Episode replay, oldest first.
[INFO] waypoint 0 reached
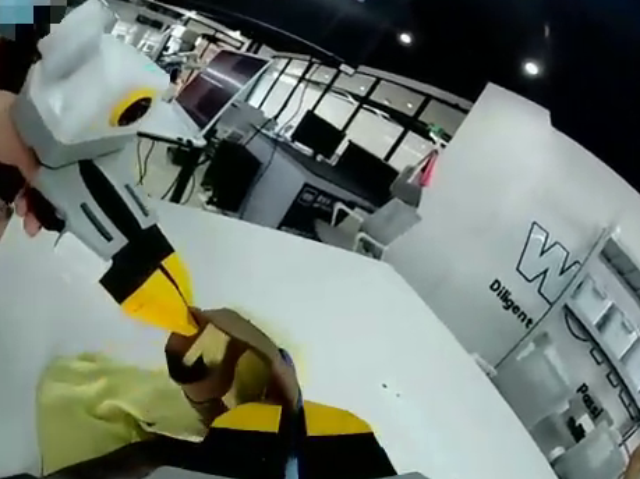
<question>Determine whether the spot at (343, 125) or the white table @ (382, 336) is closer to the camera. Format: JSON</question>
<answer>{"answer": "white table @ (382, 336)"}</answer>
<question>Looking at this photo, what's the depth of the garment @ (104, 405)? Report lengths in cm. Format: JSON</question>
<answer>{"answer_cm": 17.0}</answer>
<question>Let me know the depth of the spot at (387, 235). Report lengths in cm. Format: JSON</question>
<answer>{"answer_cm": 220.1}</answer>
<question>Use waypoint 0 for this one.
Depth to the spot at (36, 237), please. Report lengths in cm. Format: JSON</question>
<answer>{"answer_cm": 25.8}</answer>
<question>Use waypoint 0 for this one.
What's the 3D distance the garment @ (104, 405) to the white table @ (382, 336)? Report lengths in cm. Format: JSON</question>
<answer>{"answer_cm": 55.5}</answer>
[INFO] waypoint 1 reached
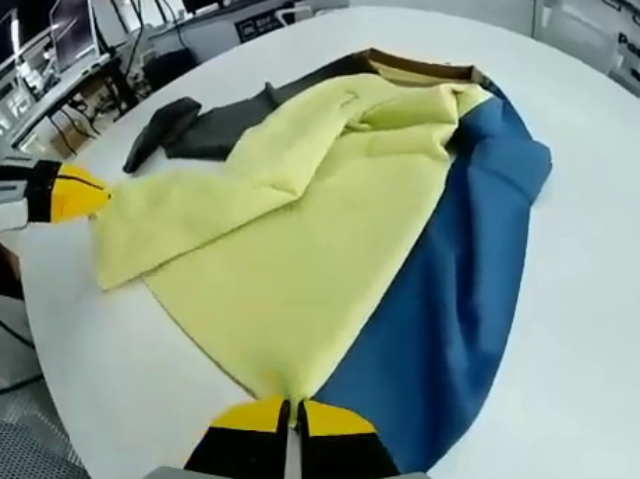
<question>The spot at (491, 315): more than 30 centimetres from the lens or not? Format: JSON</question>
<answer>{"answer": false}</answer>
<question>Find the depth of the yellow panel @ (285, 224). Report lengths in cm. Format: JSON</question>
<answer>{"answer_cm": 18.6}</answer>
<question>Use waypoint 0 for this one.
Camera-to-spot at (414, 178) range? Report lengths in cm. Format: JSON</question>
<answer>{"answer_cm": 259.5}</answer>
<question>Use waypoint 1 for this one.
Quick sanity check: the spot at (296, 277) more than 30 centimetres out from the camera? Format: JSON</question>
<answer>{"answer": false}</answer>
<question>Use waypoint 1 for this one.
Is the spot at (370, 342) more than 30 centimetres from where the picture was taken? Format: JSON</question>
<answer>{"answer": false}</answer>
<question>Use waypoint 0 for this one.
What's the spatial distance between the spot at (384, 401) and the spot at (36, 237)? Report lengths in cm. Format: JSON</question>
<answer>{"answer_cm": 58.5}</answer>
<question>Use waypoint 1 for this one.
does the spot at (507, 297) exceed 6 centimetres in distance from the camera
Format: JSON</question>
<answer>{"answer": true}</answer>
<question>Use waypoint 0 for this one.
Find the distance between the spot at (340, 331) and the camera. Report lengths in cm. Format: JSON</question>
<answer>{"answer_cm": 53.9}</answer>
